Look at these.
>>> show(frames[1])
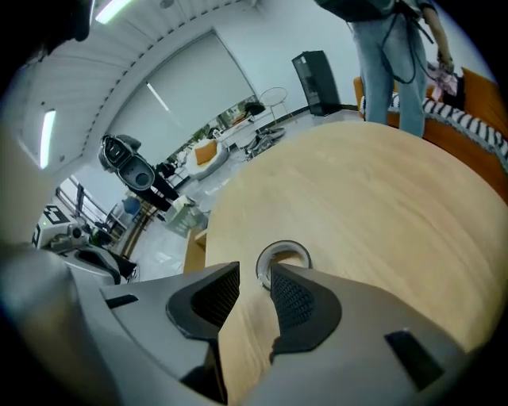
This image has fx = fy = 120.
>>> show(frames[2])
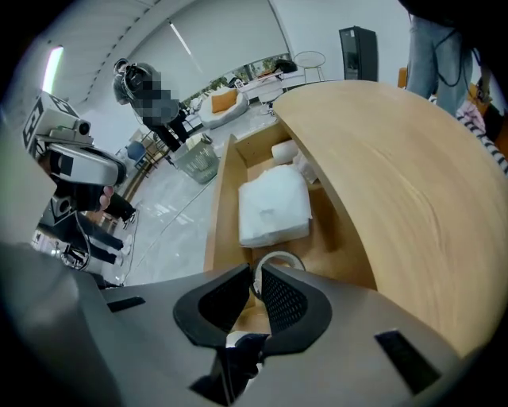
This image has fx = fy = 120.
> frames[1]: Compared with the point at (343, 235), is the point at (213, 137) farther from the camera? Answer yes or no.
Yes.
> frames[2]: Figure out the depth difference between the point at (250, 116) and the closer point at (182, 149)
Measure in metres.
0.62 m.
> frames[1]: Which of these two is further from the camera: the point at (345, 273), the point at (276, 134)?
The point at (276, 134).
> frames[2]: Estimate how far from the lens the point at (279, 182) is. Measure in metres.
0.15 m.
